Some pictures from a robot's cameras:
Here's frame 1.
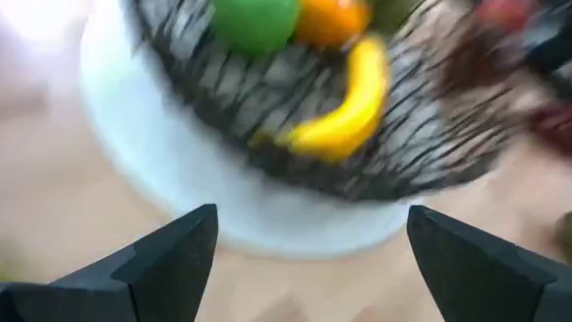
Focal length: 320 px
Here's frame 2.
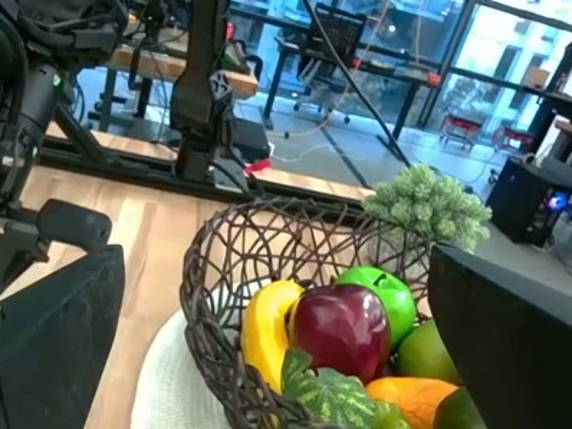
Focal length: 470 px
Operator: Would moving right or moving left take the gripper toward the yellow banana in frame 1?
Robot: right
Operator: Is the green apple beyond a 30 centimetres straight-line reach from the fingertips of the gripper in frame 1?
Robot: nope
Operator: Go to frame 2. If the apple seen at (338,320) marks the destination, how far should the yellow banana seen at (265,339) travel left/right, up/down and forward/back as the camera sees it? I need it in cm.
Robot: 5.2 centimetres right, 2.1 centimetres up and 2.3 centimetres back
